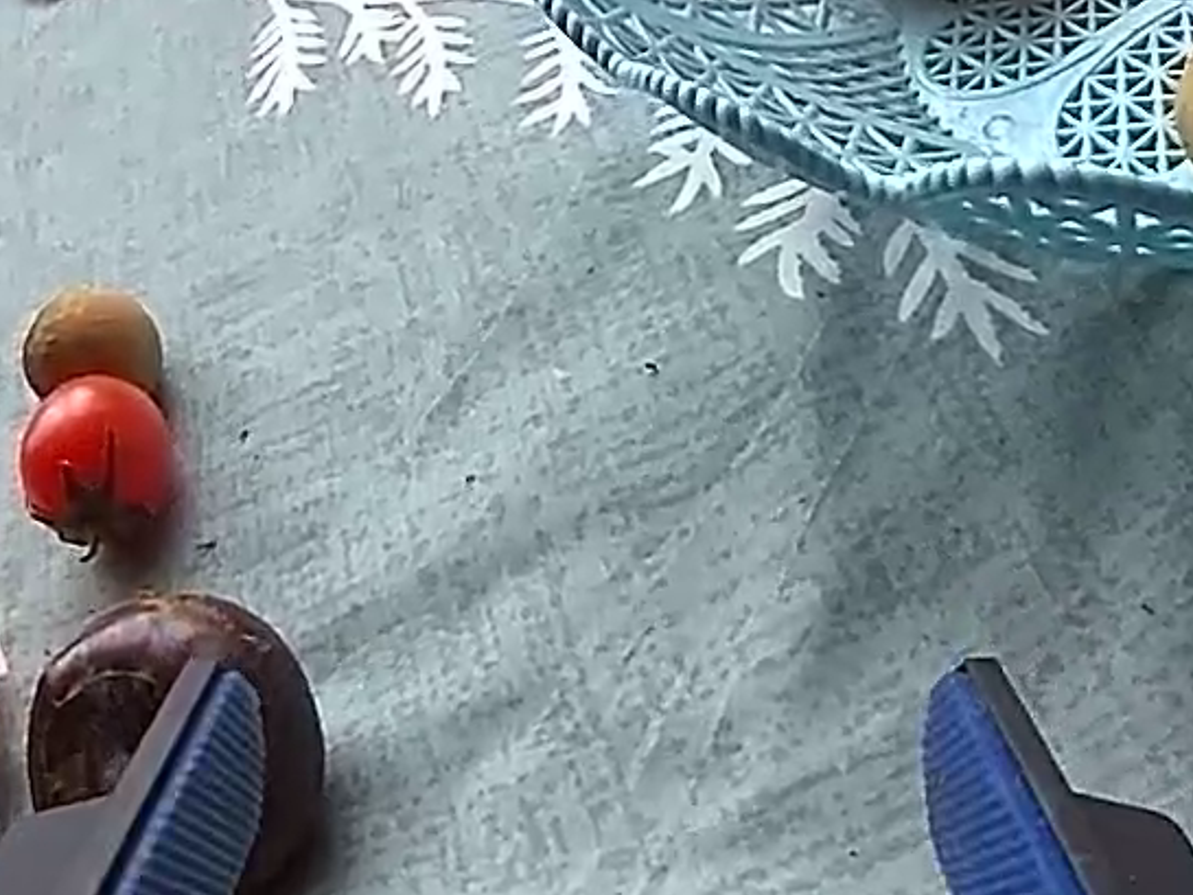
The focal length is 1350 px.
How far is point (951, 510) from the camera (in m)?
0.17
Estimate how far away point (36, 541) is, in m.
0.23
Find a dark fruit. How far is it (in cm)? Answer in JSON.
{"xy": [103, 688], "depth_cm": 16.2}
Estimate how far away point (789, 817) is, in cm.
15.0
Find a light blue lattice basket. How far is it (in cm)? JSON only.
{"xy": [1003, 103], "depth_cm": 21.6}
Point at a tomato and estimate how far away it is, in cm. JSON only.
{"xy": [90, 460], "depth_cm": 20.5}
